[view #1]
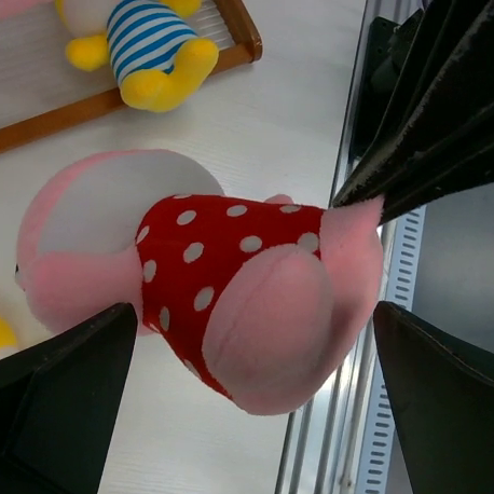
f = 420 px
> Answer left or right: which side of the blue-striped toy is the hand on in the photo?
right
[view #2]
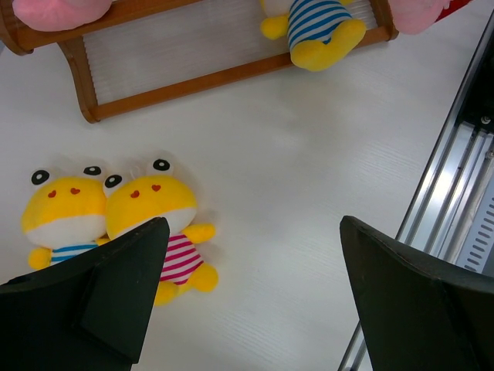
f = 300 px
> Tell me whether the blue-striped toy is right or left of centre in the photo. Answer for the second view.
right
